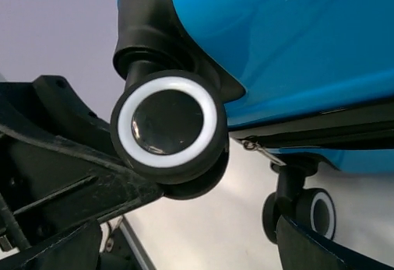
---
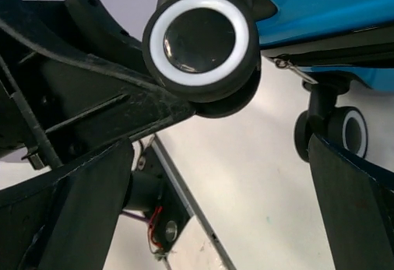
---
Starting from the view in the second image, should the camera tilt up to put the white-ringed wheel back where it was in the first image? Yes.
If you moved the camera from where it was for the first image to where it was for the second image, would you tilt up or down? Down.
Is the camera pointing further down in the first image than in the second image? No.
